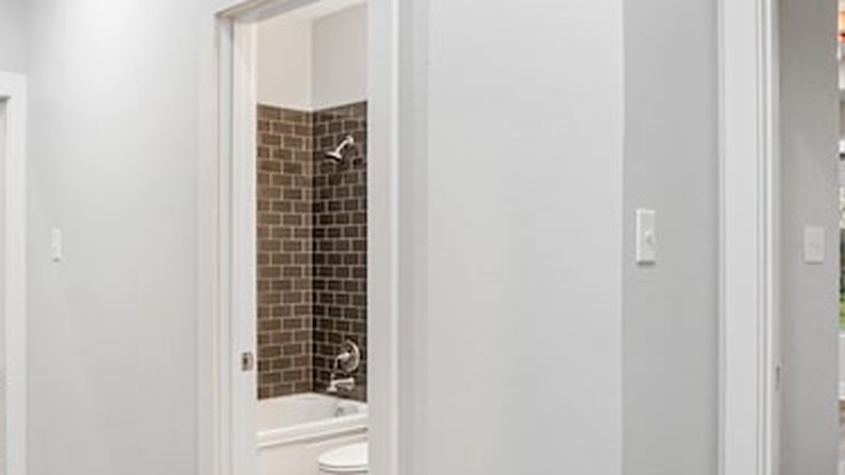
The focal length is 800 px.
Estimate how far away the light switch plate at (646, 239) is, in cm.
189.4
